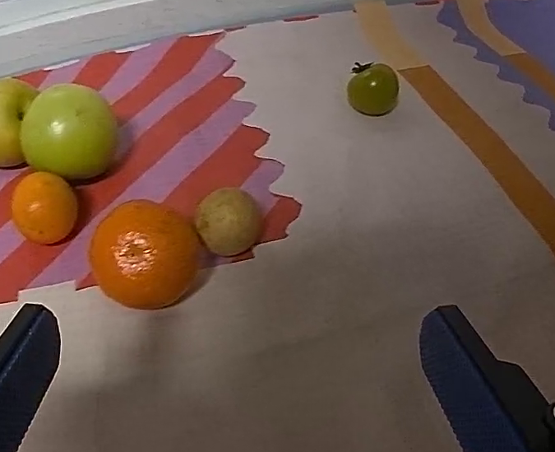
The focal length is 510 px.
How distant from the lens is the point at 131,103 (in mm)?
290

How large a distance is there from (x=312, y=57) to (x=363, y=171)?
112 mm

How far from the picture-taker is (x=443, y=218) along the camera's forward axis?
21.9 centimetres

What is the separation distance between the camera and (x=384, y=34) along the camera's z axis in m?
0.333

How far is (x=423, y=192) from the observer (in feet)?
0.761

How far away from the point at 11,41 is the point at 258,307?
256mm

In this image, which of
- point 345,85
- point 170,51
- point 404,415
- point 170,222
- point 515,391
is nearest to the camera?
point 515,391

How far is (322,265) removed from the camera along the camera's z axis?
205 millimetres

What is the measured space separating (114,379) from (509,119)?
0.810ft

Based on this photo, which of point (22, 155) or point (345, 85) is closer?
point (22, 155)

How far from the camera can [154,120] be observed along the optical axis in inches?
10.96

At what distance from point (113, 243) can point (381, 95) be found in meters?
0.164

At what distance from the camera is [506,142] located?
10.00 inches

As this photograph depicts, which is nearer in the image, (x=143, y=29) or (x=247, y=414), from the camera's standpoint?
(x=247, y=414)

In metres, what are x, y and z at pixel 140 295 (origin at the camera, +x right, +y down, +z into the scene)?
(-0.049, 0.026, 0.177)

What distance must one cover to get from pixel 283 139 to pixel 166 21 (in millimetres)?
135

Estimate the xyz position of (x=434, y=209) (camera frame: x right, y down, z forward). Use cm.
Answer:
(7.2, -0.7, 22.4)

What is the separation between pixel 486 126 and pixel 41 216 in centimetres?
23.6

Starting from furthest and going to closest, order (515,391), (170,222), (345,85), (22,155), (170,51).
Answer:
(170,51)
(345,85)
(22,155)
(170,222)
(515,391)

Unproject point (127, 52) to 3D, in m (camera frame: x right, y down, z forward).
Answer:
(-0.102, -0.117, 0.318)

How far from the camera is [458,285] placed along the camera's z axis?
0.194 m

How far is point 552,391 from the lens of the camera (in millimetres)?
158

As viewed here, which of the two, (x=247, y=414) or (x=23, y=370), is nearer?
(x=23, y=370)
